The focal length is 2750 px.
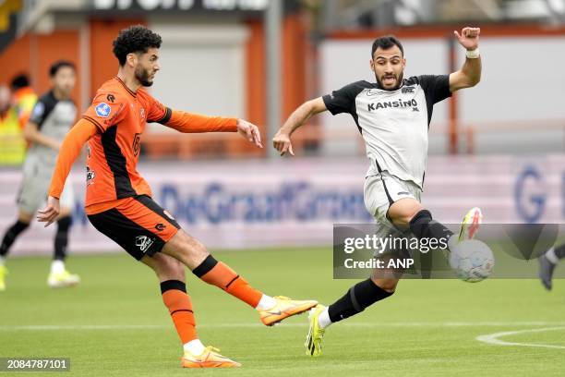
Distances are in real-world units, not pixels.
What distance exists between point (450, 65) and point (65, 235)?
25.6 meters

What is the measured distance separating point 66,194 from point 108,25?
30.1m

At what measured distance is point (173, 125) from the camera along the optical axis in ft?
66.1

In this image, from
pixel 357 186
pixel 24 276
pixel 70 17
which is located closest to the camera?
pixel 24 276

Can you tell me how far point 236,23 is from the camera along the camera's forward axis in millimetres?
63562

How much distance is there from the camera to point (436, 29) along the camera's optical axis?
57875 mm

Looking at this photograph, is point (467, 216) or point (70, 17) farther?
point (70, 17)

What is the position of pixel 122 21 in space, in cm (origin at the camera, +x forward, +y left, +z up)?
(6200, 361, 375)

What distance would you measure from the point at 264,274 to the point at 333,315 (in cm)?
1514

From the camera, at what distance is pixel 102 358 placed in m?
19.8

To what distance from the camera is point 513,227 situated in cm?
4166

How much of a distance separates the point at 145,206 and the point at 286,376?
2.20 m

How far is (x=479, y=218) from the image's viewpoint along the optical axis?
1802cm

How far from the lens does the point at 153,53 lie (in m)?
19.0

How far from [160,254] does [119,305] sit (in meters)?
9.32

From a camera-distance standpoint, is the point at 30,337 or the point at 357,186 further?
the point at 357,186

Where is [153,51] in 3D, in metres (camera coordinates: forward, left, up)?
(19.00, 0.89, 0.95)

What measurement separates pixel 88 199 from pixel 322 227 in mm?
24086

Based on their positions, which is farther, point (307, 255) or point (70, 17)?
point (70, 17)

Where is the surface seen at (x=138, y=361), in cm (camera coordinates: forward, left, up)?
(1937, 102, -122)

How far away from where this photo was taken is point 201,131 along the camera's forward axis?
20187mm

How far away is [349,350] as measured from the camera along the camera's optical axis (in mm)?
20359

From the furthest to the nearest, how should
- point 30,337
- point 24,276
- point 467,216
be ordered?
point 24,276
point 30,337
point 467,216
